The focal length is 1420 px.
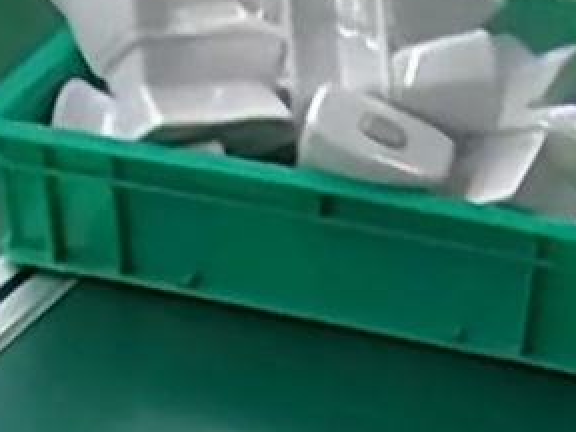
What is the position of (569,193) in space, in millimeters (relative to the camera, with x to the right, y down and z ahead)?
(125, -10, 627)

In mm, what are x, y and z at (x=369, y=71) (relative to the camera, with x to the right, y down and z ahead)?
(37, -65, 646)

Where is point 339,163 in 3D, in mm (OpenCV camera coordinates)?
(23, -24, 636)

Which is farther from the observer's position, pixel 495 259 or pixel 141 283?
pixel 141 283

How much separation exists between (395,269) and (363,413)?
134 mm

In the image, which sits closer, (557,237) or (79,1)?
(557,237)

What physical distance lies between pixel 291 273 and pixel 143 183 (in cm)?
8.0

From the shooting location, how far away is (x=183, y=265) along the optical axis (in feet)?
2.20

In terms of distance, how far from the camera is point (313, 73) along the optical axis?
0.63 meters

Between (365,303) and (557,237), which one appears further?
(365,303)

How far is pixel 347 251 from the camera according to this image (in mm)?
645

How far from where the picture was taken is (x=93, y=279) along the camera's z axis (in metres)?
0.68

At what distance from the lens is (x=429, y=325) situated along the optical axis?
649 millimetres

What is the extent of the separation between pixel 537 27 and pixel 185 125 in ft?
0.73

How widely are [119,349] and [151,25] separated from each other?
0.546 feet

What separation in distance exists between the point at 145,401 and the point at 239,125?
156 millimetres

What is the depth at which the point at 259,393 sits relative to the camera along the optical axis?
0.74 meters

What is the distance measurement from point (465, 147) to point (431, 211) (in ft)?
0.14

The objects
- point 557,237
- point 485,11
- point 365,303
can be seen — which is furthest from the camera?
point 485,11

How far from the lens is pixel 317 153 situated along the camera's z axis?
63.7 cm

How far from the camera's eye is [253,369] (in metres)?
0.74

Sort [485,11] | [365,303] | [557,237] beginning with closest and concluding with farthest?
[557,237] < [365,303] < [485,11]

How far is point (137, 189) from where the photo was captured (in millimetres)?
651
